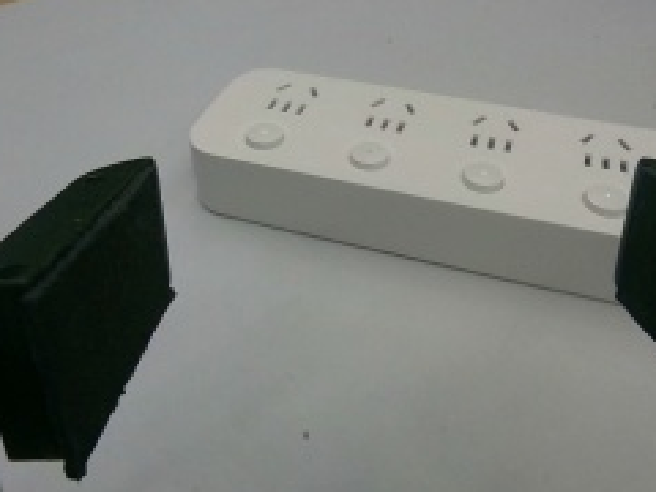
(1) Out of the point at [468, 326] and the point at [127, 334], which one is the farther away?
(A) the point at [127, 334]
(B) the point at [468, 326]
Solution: B
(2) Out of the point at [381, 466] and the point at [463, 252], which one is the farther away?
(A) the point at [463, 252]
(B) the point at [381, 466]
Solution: A
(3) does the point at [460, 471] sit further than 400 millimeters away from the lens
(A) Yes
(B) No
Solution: B
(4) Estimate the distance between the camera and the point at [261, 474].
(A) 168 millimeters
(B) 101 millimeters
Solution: A
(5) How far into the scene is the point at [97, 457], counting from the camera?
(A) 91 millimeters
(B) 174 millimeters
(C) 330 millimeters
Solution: B
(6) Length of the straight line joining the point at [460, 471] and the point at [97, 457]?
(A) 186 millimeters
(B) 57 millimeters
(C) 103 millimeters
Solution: C
